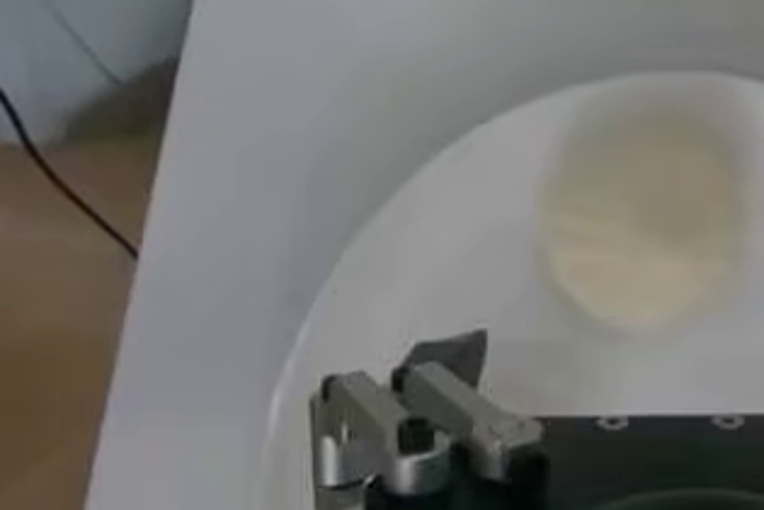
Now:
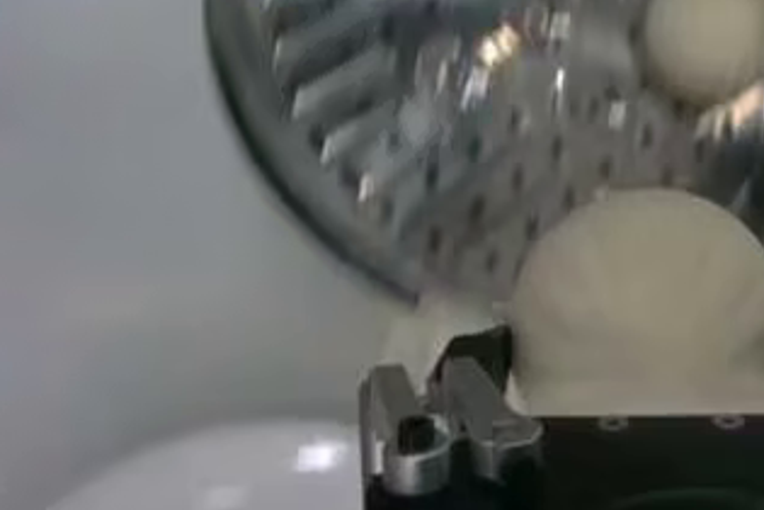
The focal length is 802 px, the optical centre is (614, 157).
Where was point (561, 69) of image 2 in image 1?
out of view
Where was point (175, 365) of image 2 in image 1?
[562, 8]
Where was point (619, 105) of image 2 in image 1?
out of view
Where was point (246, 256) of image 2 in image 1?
out of view
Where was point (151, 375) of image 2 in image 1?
[534, 18]
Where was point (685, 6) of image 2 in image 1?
out of view
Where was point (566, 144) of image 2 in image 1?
out of view
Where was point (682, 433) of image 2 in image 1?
on the gripper
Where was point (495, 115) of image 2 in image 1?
out of view
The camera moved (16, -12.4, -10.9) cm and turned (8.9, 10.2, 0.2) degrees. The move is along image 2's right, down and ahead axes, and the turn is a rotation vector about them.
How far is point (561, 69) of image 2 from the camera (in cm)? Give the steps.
In image 1: out of view, so can't triangulate
Estimated depth ≈ 39.6 cm
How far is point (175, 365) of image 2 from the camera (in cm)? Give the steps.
In image 1: (562, 8)
Lens distortion: small
Corrected for the turn = (562, 8) rotated by (-8.9, -10.2, -0.2) degrees = (417, 133)
Shift in x = 417 - 175 = 242 px
Pixels from centre = 417 - 614 = -197 px
Depth = (focal length × move right - pixels from centre × move ahead) / shift = (802 × 16 - (-197) × (-10.9)) / 242 = (12832 - 2147.3) / 242 = 10684.7 / 242 = 44.2 cm
